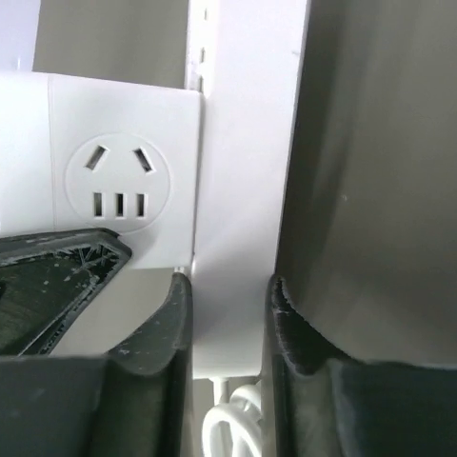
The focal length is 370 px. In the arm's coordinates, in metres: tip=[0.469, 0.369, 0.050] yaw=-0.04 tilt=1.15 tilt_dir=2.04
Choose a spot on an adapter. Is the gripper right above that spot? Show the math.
Adapter: pixel (115, 189)
Spot straight below the gripper: (279, 278)
Gap right in the picture ≈ 0.003 m
Gap up in the picture ≈ 0.031 m
Picture right, in the arm's axes = (cos(yaw), sin(yaw)) = (cos(-0.04), sin(-0.04)) = (0.999, -0.040)
Picture up, in the arm's axes = (-sin(yaw), cos(yaw)) = (0.040, 0.999)
Move = gap right * picture right + gap up * picture up = 0.003 * (0.999, -0.040) + 0.031 * (0.040, 0.999) = (0.004, 0.031) m
New position = tip + move = (0.469, 0.369) + (0.004, 0.031) = (0.473, 0.400) m
Distance to move = sqrt(0.004^2 + 0.031^2) = 0.031 m
Lined up (within 0.02 m)? 0.031 >= 0.02, so no
